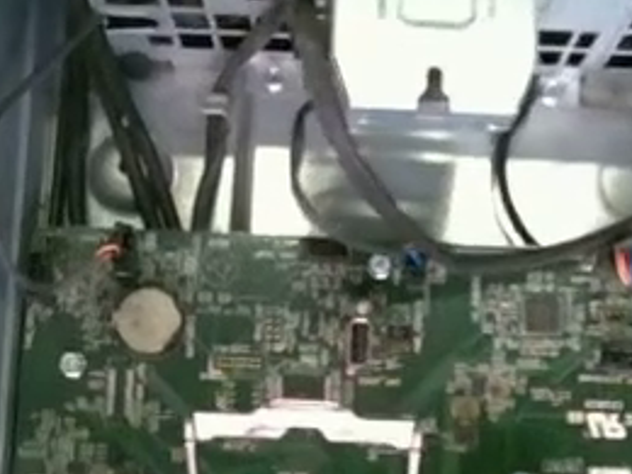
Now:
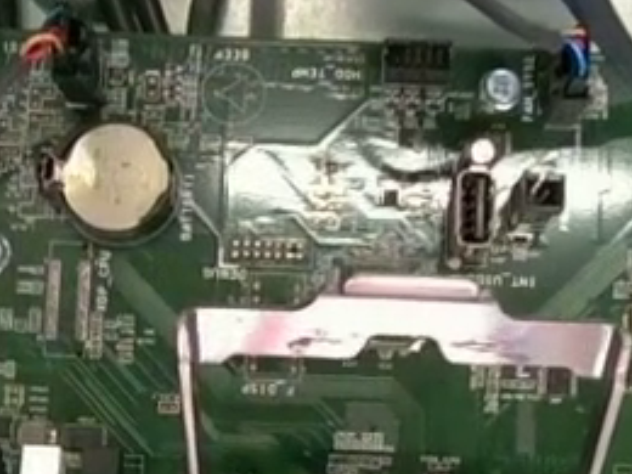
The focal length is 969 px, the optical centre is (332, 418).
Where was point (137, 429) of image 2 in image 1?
[160, 469]
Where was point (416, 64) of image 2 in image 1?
[327, 252]
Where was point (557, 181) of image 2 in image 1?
[409, 325]
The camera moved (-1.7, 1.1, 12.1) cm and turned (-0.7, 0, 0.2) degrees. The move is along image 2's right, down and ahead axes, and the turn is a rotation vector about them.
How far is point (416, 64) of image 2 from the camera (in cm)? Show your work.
Same point in image 1: (327, 252)
Lens distortion: small
Corrected for the turn = (327, 252) rotated by (0.7, 0, -0.2) degrees = (326, 240)
Parallax in y = 240 - 64 = 176 px
Pixels from centre = 240 - 418 = -178 px
Depth = (focal length * move down - pixels from centre * move ahead) / parallax = (969 * 1.1 - (-178) * 12.1) / 176 = (1065.9 - (-2153.8)) / 176 = 3219.7 / 176 = 18.3 cm
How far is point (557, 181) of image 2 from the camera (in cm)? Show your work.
Same point in image 1: (409, 325)
Lens distortion: small
Corrected for the turn = (409, 325) rotated by (0.7, 0, -0.2) degrees = (409, 313)
Parallax in x = 409 - 557 = -148 px
Pixels from centre = 409 - 332 = 77 px
Depth = (focal length * move right - pixels from centre * move ahead) / parallax = (969 * (-1.7) - 77 * 12.1) / (-148) = (-1647.3 - 931.7) / (-148) = -2579 / (-148) = 17.4 cm
